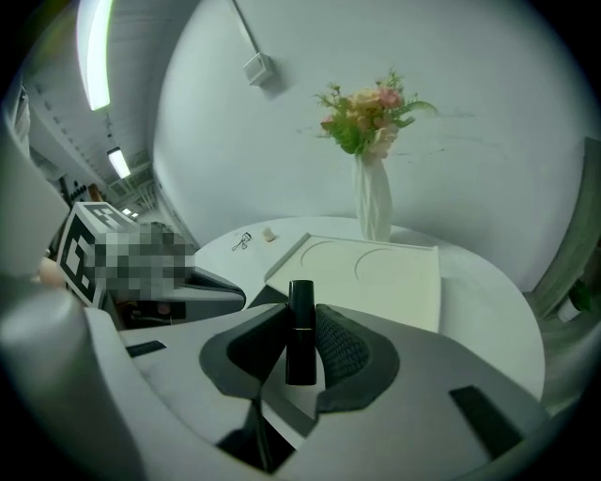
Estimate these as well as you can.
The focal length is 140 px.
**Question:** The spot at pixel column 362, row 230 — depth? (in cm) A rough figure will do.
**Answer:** 29 centimeters.

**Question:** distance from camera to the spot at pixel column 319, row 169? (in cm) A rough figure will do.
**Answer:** 44 centimeters.

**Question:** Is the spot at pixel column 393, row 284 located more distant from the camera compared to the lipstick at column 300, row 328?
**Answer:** Yep.

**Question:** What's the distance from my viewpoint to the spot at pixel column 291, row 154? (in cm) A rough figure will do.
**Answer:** 46 centimeters.

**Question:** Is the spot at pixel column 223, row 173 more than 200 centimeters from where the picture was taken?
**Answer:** Nope.

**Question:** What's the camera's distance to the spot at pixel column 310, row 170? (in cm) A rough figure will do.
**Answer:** 46 centimeters.

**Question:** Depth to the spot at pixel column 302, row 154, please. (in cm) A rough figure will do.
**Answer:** 44 centimeters.

